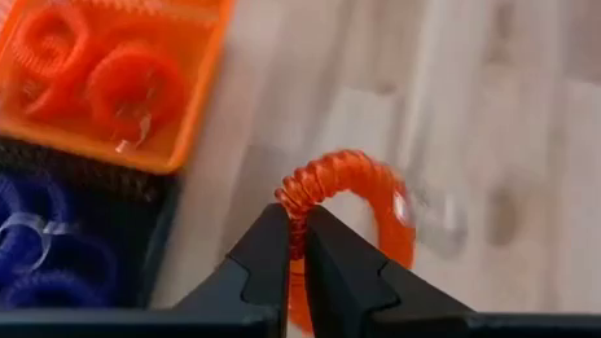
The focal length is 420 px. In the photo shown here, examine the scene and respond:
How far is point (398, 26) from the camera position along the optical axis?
28.5 cm

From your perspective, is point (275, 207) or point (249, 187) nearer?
point (275, 207)

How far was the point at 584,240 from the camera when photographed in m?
0.264

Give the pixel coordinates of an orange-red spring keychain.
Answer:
[350,181]

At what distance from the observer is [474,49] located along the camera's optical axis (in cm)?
28.7

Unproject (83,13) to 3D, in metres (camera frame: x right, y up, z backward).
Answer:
(-0.134, 0.096, -0.243)

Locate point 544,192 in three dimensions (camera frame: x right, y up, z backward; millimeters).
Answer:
(148, -14, -268)

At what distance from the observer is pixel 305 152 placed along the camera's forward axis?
0.840ft

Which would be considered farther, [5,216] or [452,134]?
[452,134]

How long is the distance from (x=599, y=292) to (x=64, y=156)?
11.86 inches

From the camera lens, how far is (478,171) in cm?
26.6

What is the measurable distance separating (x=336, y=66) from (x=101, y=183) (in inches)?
6.25

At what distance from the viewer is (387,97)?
0.889 ft

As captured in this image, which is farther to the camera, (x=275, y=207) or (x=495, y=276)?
(x=495, y=276)

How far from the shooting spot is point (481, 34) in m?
0.290

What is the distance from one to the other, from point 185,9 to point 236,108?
0.213 ft

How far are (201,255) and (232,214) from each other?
2.9 cm

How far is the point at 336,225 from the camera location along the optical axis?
9.3cm
